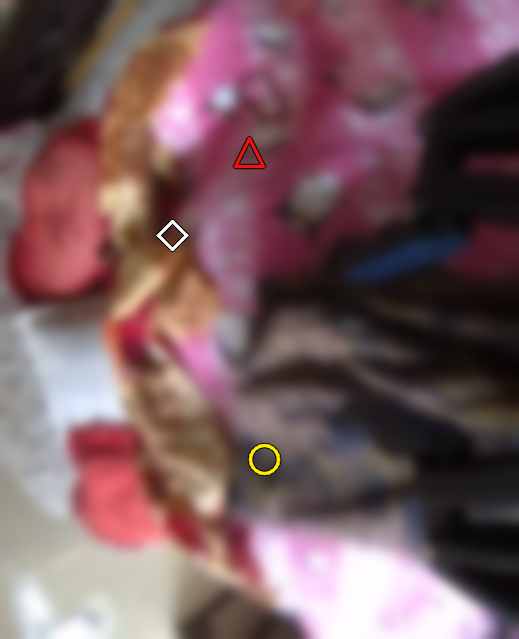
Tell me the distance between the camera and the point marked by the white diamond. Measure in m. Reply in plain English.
About 0.292m from the camera.
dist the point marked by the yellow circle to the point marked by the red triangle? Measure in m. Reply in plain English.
~0.260m
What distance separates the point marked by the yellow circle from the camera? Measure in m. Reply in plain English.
Somewhere near 0.212m.
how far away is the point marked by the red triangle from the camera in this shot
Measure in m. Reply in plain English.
Roughly 0.243m.
